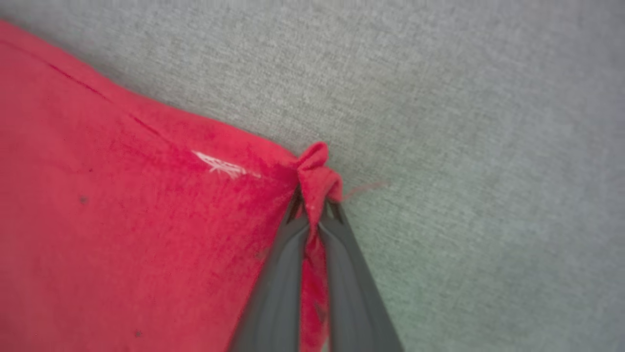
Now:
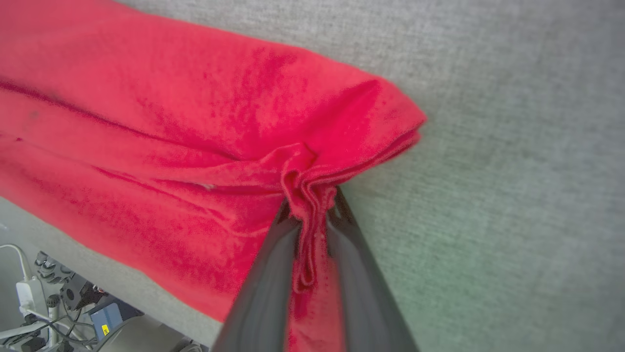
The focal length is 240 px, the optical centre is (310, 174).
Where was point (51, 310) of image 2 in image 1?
out of view
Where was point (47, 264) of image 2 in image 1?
out of view
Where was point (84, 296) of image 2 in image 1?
out of view
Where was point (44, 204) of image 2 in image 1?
out of view
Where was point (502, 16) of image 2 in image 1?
out of view
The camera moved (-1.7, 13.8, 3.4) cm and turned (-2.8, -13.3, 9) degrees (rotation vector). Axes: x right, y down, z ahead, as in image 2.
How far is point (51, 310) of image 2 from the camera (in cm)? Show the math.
Same point in image 1: out of view, so can't triangulate
Depth ≈ 70.3 cm
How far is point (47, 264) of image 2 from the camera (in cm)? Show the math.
Same point in image 1: out of view, so can't triangulate
Depth ≈ 42.6 cm
